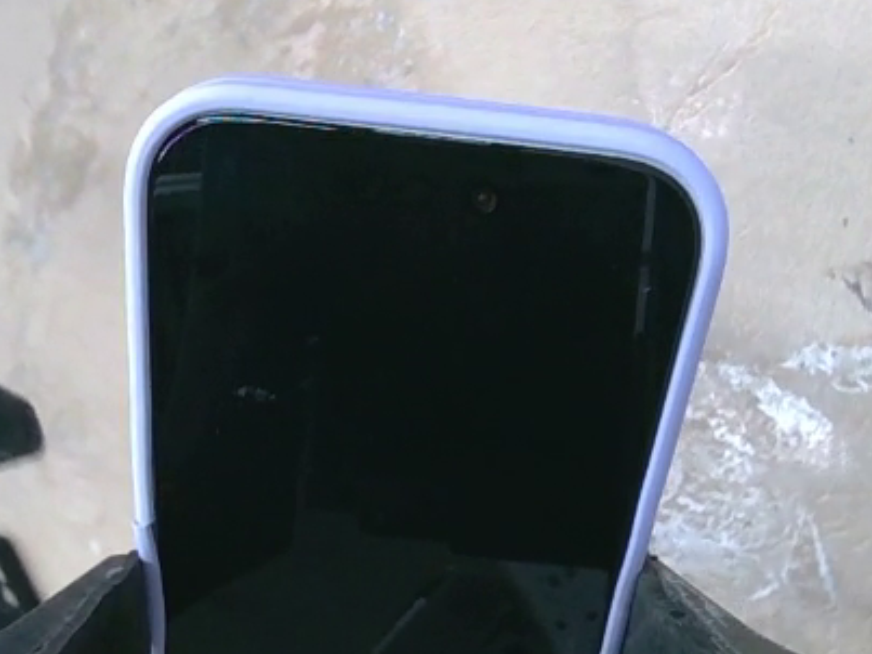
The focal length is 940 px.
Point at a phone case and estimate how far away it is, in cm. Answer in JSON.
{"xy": [234, 96], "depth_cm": 10.9}
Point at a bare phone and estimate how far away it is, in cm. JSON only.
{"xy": [427, 267], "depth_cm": 11.6}
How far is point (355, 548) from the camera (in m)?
0.14
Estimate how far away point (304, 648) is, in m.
0.14
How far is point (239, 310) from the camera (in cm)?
12.1
